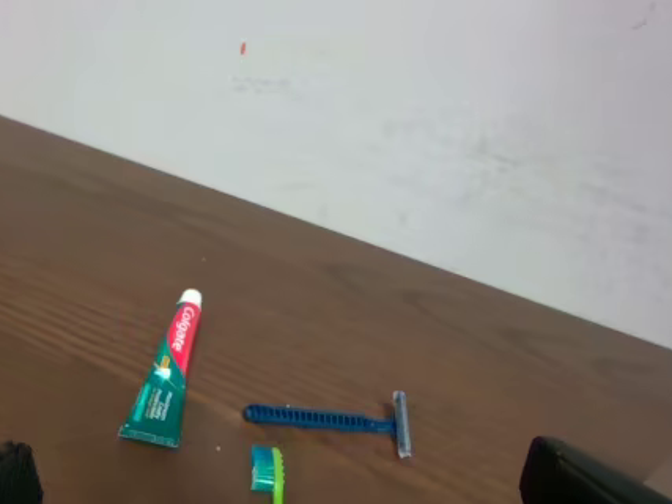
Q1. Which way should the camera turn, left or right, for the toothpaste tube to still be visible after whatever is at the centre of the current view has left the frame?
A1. left

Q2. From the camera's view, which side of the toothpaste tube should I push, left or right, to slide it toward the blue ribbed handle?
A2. left

